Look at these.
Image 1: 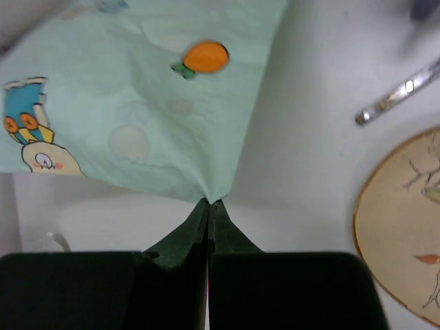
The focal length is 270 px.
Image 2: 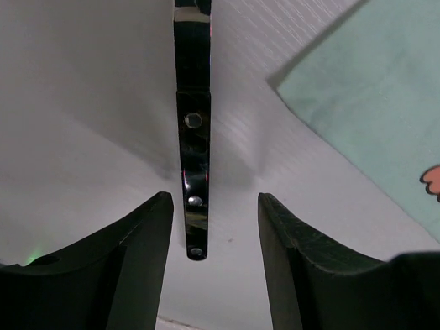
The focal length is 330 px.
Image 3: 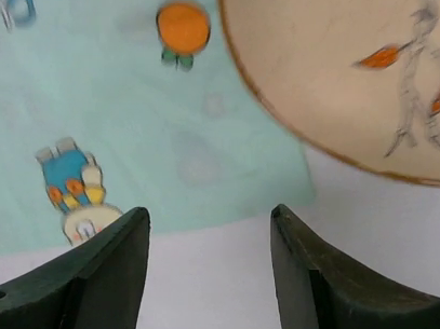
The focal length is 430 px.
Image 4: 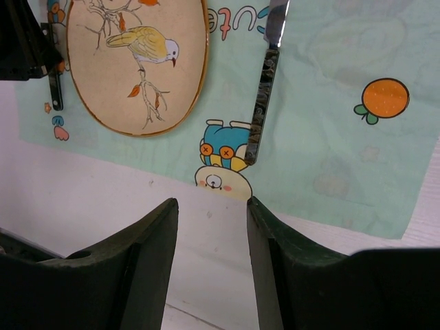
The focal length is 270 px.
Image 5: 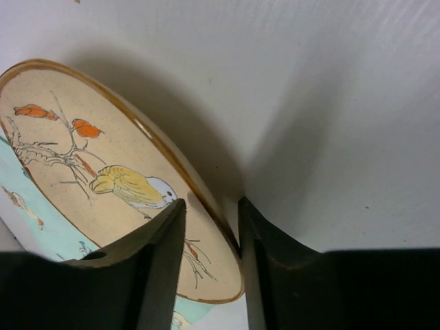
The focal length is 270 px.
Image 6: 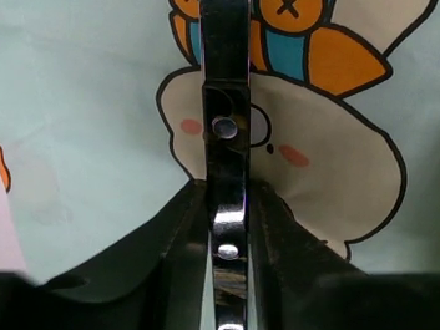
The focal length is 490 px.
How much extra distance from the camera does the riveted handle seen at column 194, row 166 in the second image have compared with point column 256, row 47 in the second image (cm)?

2.5

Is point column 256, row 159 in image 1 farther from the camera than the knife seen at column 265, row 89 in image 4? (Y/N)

Y

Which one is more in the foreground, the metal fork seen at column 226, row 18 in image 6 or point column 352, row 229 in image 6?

metal fork seen at column 226, row 18 in image 6

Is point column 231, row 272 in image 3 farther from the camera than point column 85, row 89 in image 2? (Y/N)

Y

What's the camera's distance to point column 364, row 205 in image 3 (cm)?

25.1

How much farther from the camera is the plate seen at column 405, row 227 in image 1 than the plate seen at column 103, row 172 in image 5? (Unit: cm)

9.9

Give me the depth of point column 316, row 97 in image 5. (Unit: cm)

9.8

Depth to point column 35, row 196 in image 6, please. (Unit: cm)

20.3

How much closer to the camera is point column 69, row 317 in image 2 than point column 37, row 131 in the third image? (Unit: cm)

27.3

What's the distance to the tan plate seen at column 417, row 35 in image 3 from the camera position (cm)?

21.0

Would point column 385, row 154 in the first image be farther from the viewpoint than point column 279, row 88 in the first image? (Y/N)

N

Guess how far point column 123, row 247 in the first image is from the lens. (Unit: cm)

49.7

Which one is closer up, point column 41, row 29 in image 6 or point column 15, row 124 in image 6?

point column 41, row 29 in image 6

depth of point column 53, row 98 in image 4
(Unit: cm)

39.1

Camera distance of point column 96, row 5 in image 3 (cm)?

27.4

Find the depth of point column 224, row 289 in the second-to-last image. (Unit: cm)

17.8

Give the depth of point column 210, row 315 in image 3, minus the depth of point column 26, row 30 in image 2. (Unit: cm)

22.1

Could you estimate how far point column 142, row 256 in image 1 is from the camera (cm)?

3.6

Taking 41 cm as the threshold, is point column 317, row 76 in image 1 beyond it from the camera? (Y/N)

N

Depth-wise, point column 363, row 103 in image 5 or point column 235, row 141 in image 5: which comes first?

point column 363, row 103 in image 5

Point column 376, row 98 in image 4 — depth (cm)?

23.1

